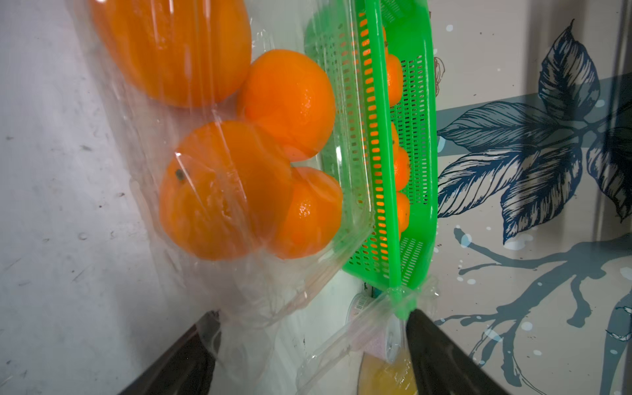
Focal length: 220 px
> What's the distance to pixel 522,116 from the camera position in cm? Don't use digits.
Thirty-seven centimetres
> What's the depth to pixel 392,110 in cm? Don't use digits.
Forty-one centimetres
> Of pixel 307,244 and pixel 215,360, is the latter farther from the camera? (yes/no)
No
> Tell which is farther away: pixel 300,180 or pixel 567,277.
Pixel 567,277
